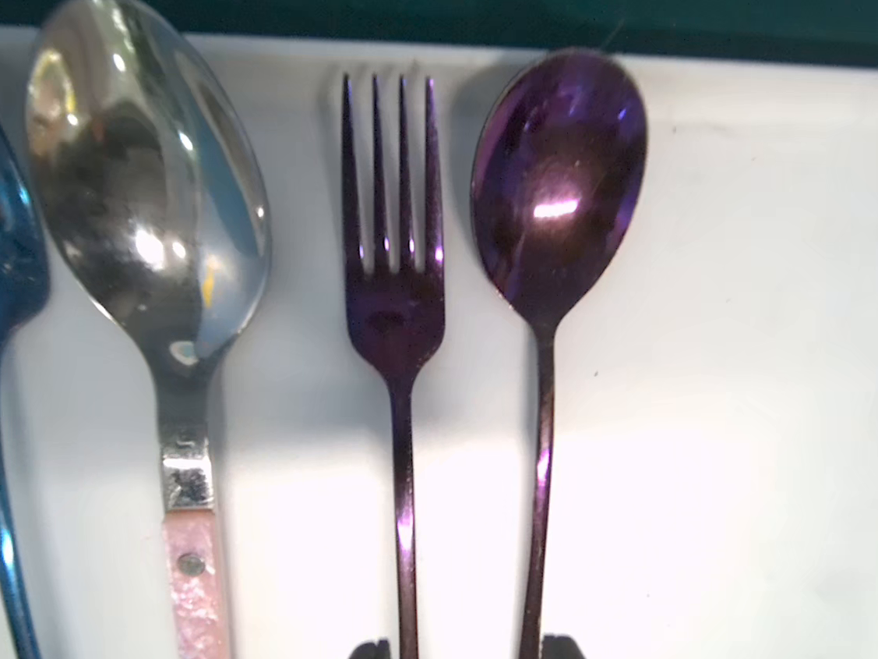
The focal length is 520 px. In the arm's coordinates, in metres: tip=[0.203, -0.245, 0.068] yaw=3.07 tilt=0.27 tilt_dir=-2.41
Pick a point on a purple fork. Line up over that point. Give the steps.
Purple fork: pixel (396, 299)
Going straight down, the gripper lands at: (435, 460)
Error right in the picture ≈ -0.009 m
Error up in the picture ≈ 0.044 m
Picture right, in the arm's axes = (cos(yaw), sin(yaw)) = (cos(3.07), sin(3.07)) = (-0.997, 0.072)
Picture up, in the arm's axes = (-sin(yaw), cos(yaw)) = (-0.072, -0.997)
Move = error right × picture right + error up × picture up = -0.009 × (-0.997, 0.072) + 0.044 × (-0.072, -0.997) = (0.006, -0.045) m
New position = tip + move = (0.203, -0.245) + (0.006, -0.045) = (0.209, -0.290) m
Length of the move = √(0.006² + (-0.045)²) = 0.045 m
Already lined up (within 0.02 m)? 0.045 ≥ 0.02, so no
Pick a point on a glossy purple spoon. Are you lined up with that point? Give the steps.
Glossy purple spoon: pixel (562, 149)
Going straight down, the gripper lands at: (435, 460)
Error right in the picture ≈ 0.028 m
Error up in the picture ≈ 0.077 m
Picture right, in the arm's axes = (cos(yaw), sin(yaw)) = (cos(3.07), sin(3.07)) = (-0.997, 0.072)
Picture up, in the arm's axes = (-sin(yaw), cos(yaw)) = (-0.072, -0.997)
Move = error right × picture right + error up × picture up = 0.028 × (-0.997, 0.072) + 0.077 × (-0.072, -0.997) = (-0.033, -0.075) m
New position = tip + move = (0.203, -0.245) + (-0.033, -0.075) = (0.170, -0.320) m
Length of the move = √((-0.033)² + (-0.075)²) = 0.082 m
Lined up (within 0.02 m)? 0.082 ≥ 0.02, so no
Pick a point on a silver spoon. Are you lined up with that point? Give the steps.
Silver spoon: pixel (146, 178)
Going straight down, the gripper lands at: (435, 460)
Error right in the picture ≈ -0.055 m
Error up in the picture ≈ 0.072 m
Picture right, in the arm's axes = (cos(yaw), sin(yaw)) = (cos(3.07), sin(3.07)) = (-0.997, 0.072)
Picture up, in the arm's axes = (-sin(yaw), cos(yaw)) = (-0.072, -0.997)
Move = error right × picture right + error up × picture up = -0.055 × (-0.997, 0.072) + 0.072 × (-0.072, -0.997) = (0.050, -0.076) m
New position = tip + move = (0.203, -0.245) + (0.050, -0.076) = (0.253, -0.321) m
Length of the move = √(0.050² + (-0.076)²) = 0.091 m
Lined up (within 0.02 m)? 0.091 ≥ 0.02, so no
